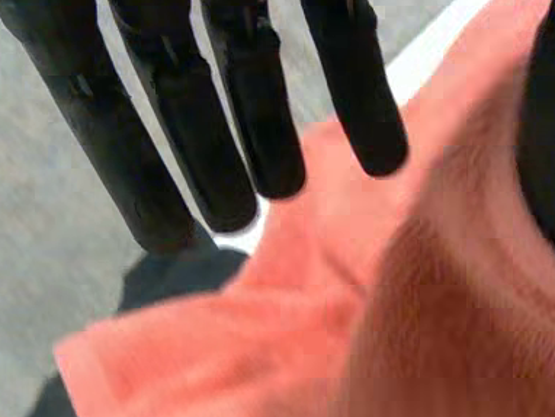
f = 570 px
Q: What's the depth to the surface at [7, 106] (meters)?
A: It's 0.599 m away.
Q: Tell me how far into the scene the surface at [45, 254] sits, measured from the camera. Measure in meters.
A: Maybe 0.611 m.
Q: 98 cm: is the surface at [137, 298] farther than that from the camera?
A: No
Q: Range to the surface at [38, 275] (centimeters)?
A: Depth: 60.9 cm.
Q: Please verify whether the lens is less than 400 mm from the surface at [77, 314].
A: No
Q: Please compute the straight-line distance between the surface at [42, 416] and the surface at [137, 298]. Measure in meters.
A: It's about 0.126 m.
